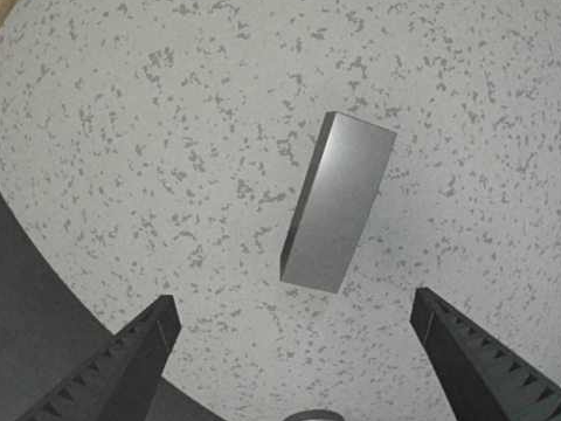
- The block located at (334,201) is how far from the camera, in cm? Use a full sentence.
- The camera is separated from the block located at (334,201) by 20.1 cm.
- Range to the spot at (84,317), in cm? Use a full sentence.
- The depth of the spot at (84,317) is 47.9 cm.
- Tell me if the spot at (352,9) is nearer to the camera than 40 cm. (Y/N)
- Y
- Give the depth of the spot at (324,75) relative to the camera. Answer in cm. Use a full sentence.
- The spot at (324,75) is at a depth of 21.6 cm.
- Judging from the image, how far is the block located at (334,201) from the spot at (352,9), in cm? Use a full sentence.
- The segment joining the block located at (334,201) and the spot at (352,9) has a length of 15.5 cm.
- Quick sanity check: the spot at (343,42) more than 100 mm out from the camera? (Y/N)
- Y
